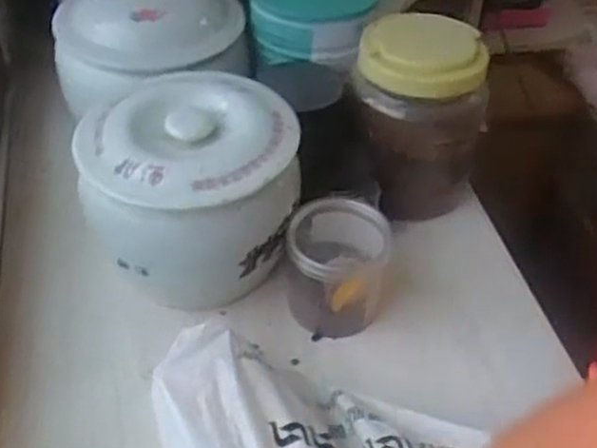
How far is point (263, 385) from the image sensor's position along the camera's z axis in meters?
0.508

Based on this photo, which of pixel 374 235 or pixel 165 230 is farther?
pixel 374 235

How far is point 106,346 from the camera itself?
24.50 inches

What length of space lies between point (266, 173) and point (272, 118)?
0.073 metres

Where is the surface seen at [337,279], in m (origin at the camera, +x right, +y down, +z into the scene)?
(0.030, 0.044, 0.577)

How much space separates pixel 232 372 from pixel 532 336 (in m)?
0.278

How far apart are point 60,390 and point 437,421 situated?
0.297 metres

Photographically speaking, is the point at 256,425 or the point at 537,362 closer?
the point at 256,425

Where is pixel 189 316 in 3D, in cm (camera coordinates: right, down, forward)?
(-9.4, 8.1, 64.4)

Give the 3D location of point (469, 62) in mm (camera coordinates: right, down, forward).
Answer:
(149, -140, 648)

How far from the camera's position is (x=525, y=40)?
128.4cm

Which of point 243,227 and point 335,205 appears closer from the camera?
point 243,227

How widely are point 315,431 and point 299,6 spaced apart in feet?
1.259

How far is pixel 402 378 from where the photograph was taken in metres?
0.612

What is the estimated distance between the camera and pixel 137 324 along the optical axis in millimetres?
638

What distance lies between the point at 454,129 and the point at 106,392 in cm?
37.1

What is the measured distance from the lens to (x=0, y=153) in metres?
0.765

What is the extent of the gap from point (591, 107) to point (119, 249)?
107.5 cm

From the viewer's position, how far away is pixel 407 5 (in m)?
1.097

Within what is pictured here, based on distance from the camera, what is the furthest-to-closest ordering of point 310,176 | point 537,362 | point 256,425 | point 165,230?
point 310,176 > point 537,362 > point 165,230 > point 256,425

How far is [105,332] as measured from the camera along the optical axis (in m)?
0.633

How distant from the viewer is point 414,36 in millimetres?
659

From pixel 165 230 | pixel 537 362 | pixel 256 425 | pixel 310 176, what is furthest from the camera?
pixel 310 176
